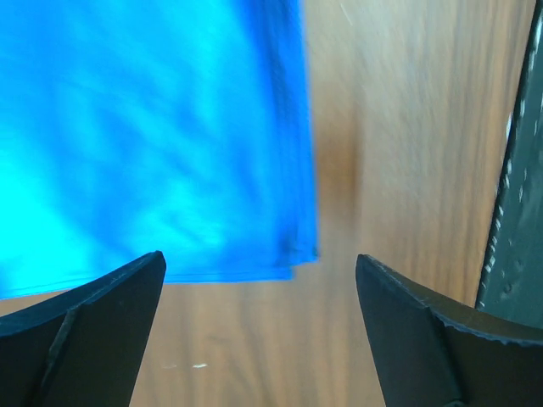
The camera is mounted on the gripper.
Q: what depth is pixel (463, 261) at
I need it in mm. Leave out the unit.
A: 206
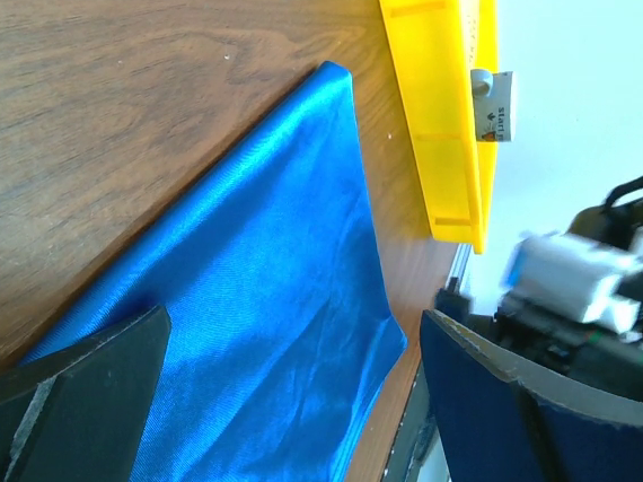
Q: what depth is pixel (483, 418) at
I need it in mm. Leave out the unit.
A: 94
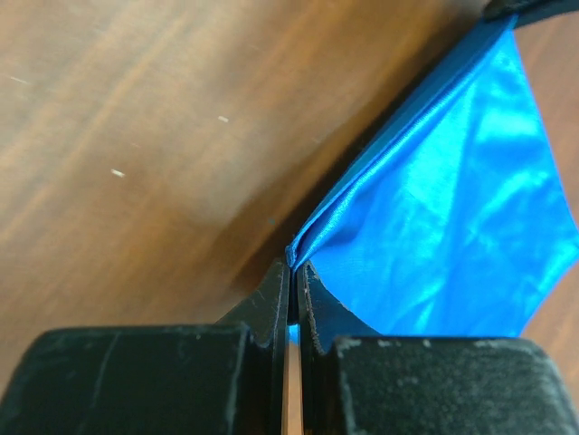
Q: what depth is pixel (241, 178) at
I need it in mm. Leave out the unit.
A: 166
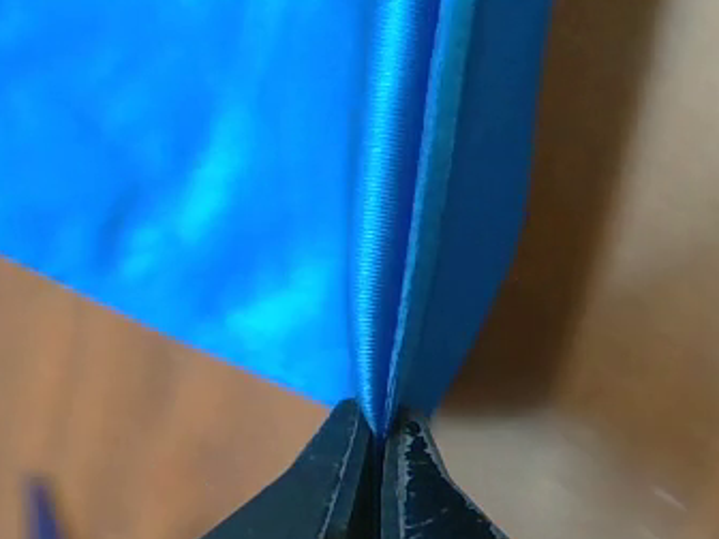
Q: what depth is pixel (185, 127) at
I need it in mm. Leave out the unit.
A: 218
